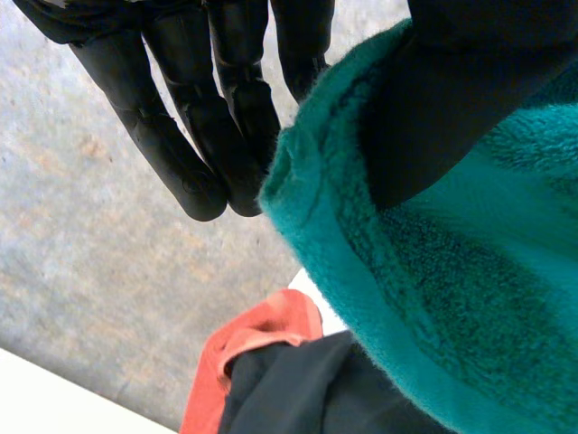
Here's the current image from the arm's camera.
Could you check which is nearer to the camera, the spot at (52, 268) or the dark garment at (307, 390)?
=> The dark garment at (307, 390).
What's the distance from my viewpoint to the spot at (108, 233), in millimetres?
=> 571 mm.
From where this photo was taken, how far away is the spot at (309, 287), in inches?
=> 24.0 in.
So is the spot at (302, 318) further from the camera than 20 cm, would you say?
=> Yes.
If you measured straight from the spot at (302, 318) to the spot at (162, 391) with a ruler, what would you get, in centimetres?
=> 32.4 cm.
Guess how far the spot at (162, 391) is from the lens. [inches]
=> 24.8 in.
